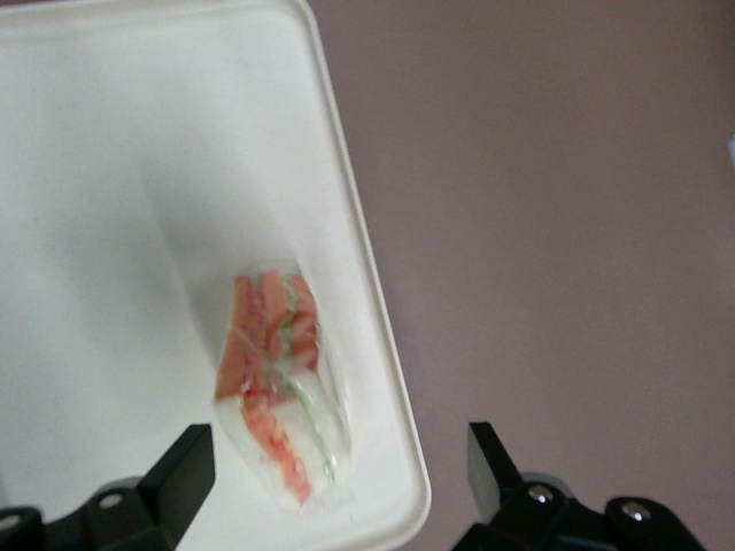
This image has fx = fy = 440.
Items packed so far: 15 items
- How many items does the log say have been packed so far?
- 15 items
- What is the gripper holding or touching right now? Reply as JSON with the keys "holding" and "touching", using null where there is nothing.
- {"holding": null, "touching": null}
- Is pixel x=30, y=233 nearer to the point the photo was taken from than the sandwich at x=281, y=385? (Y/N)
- N
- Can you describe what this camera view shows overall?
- A pale tray with rounded corners sits on a plain brownish-mauve surface, and a wrapped item that looks like a sandwich rests on it. Two black gripper fingers with visible screws reach in from the bottom edge of the view. A tiny bit of something light blue shows at the right edge.
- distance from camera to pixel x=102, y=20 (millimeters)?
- 277 mm
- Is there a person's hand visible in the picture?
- No, none is visible.
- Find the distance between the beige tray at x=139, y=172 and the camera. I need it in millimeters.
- 281 mm
